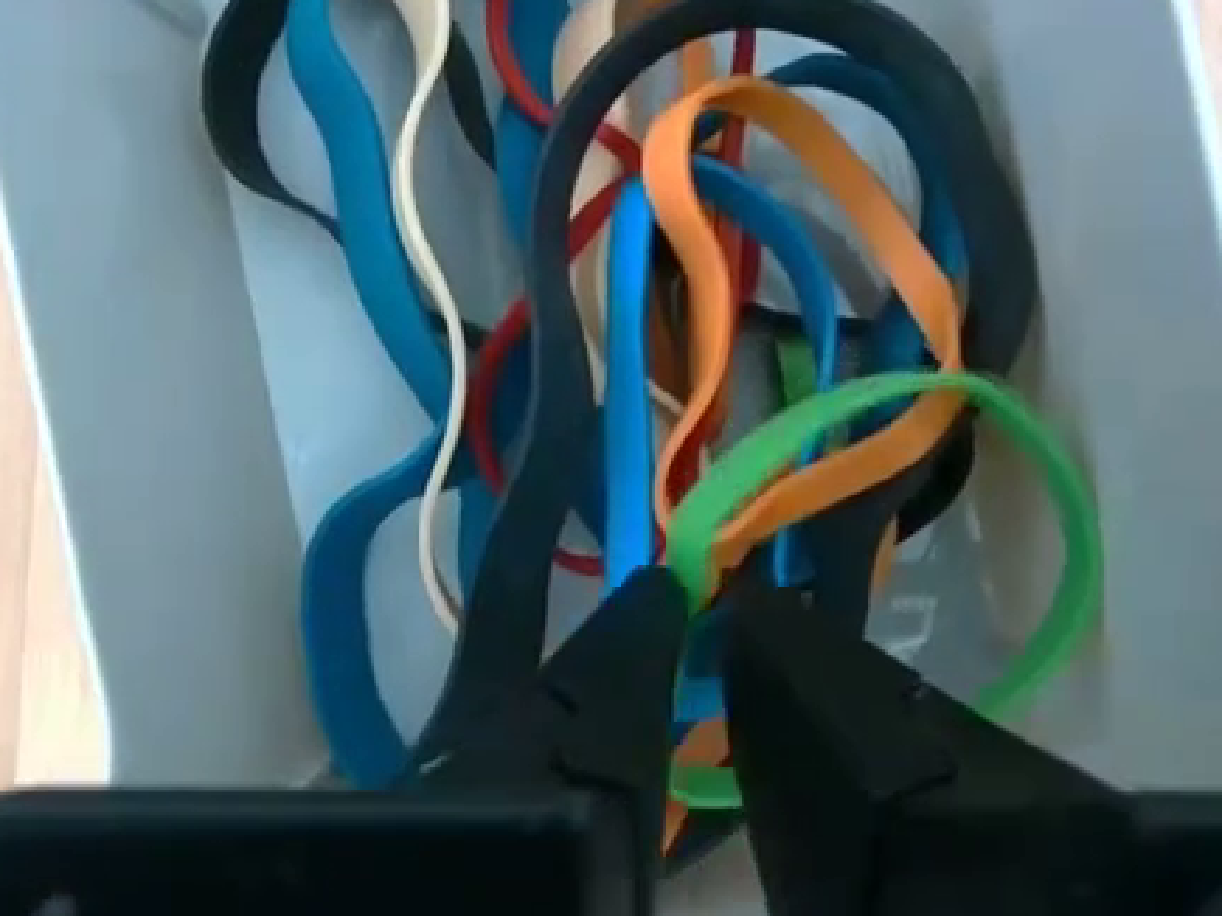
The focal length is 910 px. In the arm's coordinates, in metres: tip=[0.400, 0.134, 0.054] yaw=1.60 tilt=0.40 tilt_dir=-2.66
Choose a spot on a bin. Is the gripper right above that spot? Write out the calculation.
Bin: at (226, 408)
Spot straight below the gripper: (720, 547)
Offset right in the picture: about -0.086 m
Offset up in the picture: about 0.026 m
Picture right, in the arm's axes = (cos(yaw), sin(yaw)) = (cos(1.60), sin(1.60)) = (-0.029, 1.000)
Picture up, in the arm's axes = (-sin(yaw), cos(yaw)) = (-1.000, -0.029)
Move = offset right * picture right + offset up * picture up = -0.086 * (-0.029, 1.000) + 0.026 * (-1.000, -0.029) = (-0.024, -0.087) m
New position = tip + move = (0.400, 0.134) + (-0.024, -0.087) = (0.376, 0.047) m
Length of the move = sqrt((-0.024)^2 + (-0.087)^2) = 0.090 m
Lined up (within 0.02 m)? 0.090 >= 0.02, so no
